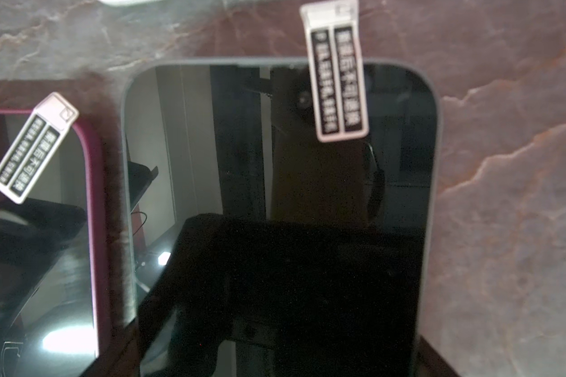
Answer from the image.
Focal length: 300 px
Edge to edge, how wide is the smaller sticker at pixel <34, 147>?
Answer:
The estimated width of the smaller sticker at pixel <34, 147> is 0.011 metres.
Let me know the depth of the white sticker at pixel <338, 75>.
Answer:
From where the picture was taken, the white sticker at pixel <338, 75> is about 0.080 metres away.
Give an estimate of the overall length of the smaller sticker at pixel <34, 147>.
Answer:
The actual length of the smaller sticker at pixel <34, 147> is close to 0.031 metres.
